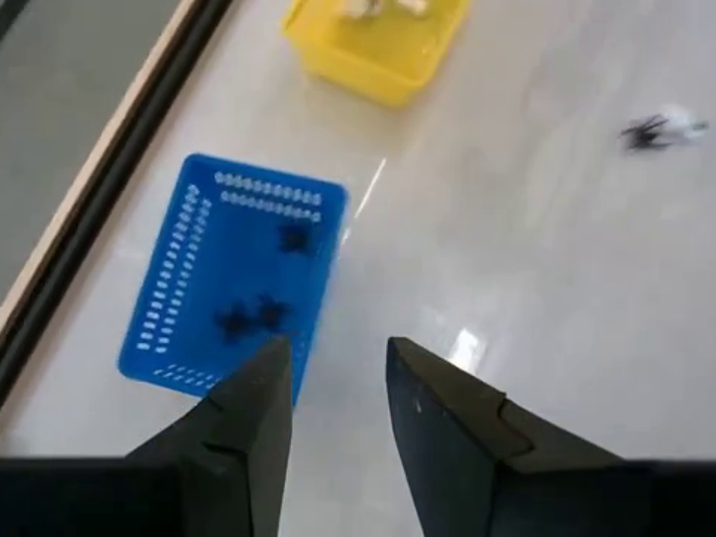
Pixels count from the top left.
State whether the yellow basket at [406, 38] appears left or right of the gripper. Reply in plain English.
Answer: For the yellow basket at [406, 38], it's right.
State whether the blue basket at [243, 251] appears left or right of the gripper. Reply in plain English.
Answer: For the blue basket at [243, 251], it's left.
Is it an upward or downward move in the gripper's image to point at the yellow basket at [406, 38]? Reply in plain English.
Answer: Head up to aim at the yellow basket at [406, 38].
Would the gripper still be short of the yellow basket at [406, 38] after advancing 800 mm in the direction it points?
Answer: no
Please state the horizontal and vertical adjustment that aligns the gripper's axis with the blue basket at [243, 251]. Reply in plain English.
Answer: The sideways and vertical offset from the gripper's axis to the blue basket at [243, 251] is 51 mm to the left and 54 mm down.
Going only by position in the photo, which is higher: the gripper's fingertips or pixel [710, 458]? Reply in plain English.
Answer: The gripper's fingertips are higher in the photo.
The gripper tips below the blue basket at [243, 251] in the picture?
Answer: Yes.
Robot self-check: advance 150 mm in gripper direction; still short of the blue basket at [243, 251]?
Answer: yes
